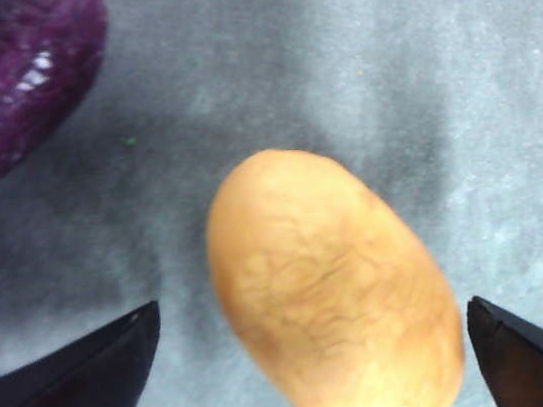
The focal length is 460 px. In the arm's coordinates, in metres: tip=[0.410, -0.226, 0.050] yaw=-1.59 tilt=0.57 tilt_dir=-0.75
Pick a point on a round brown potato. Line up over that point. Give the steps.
Round brown potato: at (333, 295)
Spot straight below the gripper: (315, 313)
Error right in the image ≈ -0.006 m (measured in the arm's xy plane; from this camera angle, the point appears right of the landing spot)
Error up in the image ≈ 0.008 m
Image right, in the arm's axes = (cos(yaw), sin(yaw)) = (cos(-1.59), sin(-1.59)) = (-0.019, -1.000)
Image up, in the arm's axes = (-sin(yaw), cos(yaw)) = (1.000, -0.019)
Move = error right × image right + error up × image up = -0.006 × (-0.019, -1.000) + 0.008 × (1.000, -0.019) = (0.008, 0.006) m
New position = tip + move = (0.410, -0.226) + (0.008, 0.006) = (0.418, -0.220) m
Length of the move = √(0.008² + 0.006²) = 0.010 m
Already lined up (within 0.02 m)? 0.010 < 0.02, so yes
